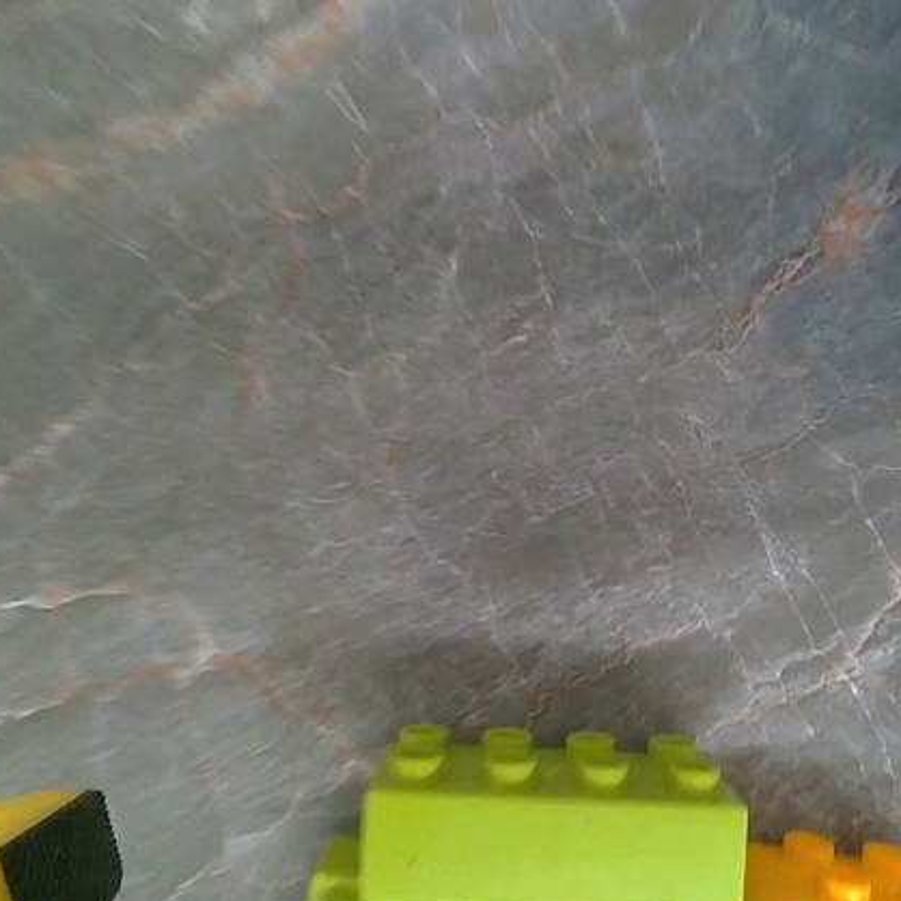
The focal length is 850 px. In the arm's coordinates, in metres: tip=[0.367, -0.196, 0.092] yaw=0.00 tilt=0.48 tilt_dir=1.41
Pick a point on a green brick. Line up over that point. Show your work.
Green brick: pixel (546, 830)
Going straight down, the gripper lands at: (498, 702)
Error right in the image ≈ 0.007 m
Error up in the image ≈ -0.016 m
Image right, in the arm's axes = (cos(yaw), sin(yaw)) = (cos(0.00), sin(0.00)) = (1.000, 0.000)
Image up, in the arm's axes = (-sin(yaw), cos(yaw)) = (0.000, 1.000)
Move = error right * image right + error up * image up = 0.007 * (1.000, 0.000) + (-0.016) * (0.000, 1.000) = (0.007, -0.016) m
Goal = tip + move = (0.367, -0.196) + (0.007, -0.016) = (0.374, -0.212) m
Length of the move = sqrt(0.007^2 + (-0.016)^2) = 0.017 m
Lined up before the move (within 0.02 m)? 0.017 < 0.02, so yes
